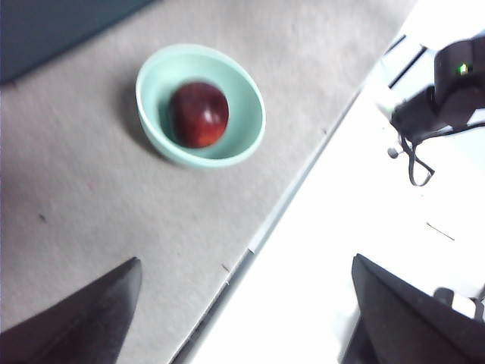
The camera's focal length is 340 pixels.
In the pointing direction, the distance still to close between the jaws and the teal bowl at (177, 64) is 10 inches.
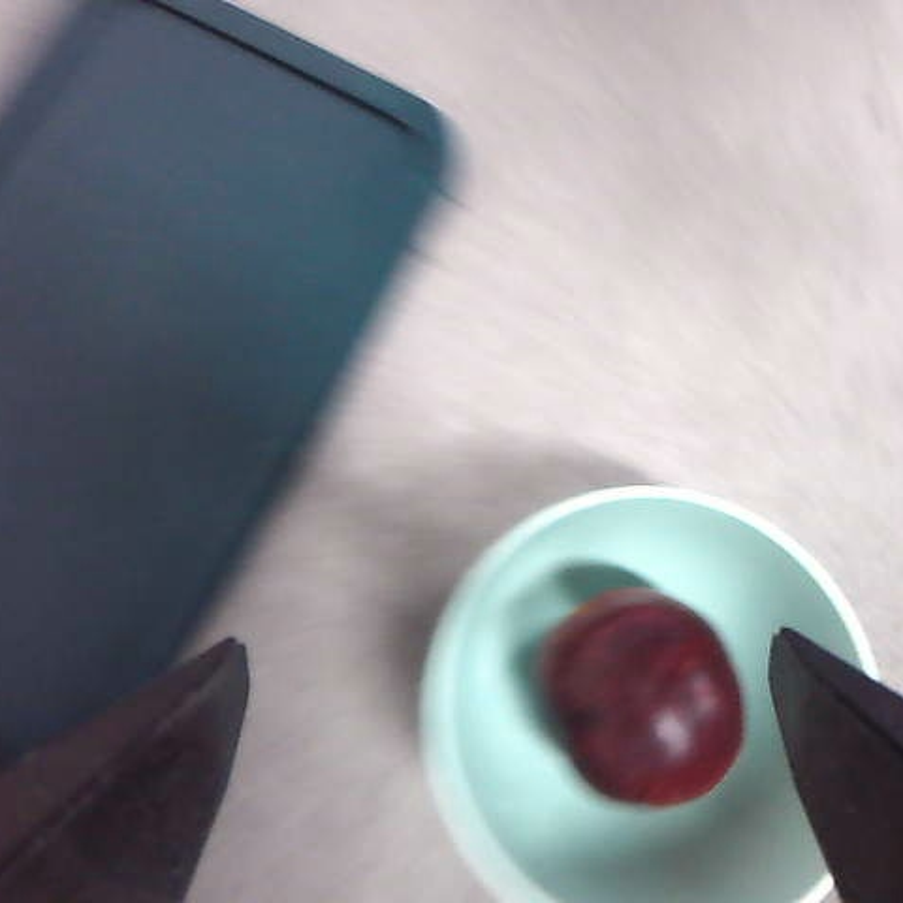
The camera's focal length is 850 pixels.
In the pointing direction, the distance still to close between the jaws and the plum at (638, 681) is 3 inches.
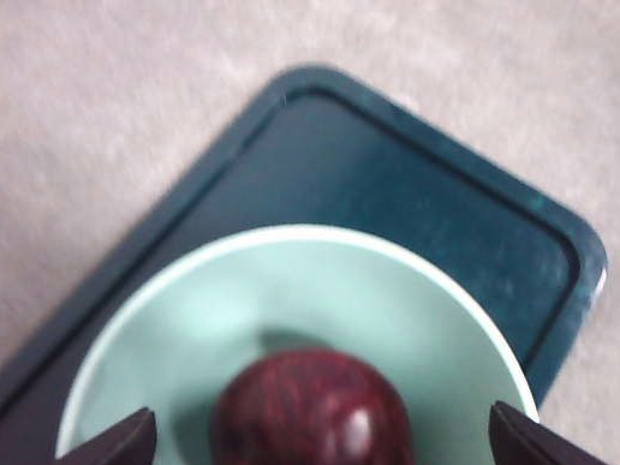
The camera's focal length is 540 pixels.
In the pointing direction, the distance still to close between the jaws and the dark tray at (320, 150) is 5 inches.
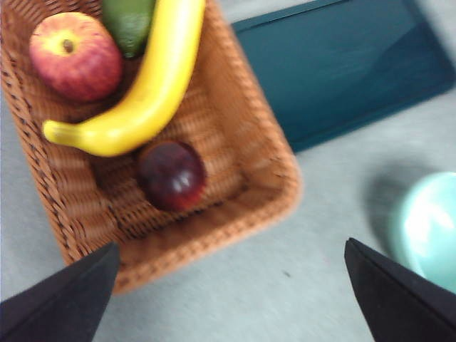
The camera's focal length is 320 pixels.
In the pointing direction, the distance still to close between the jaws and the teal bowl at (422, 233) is 8 inches.
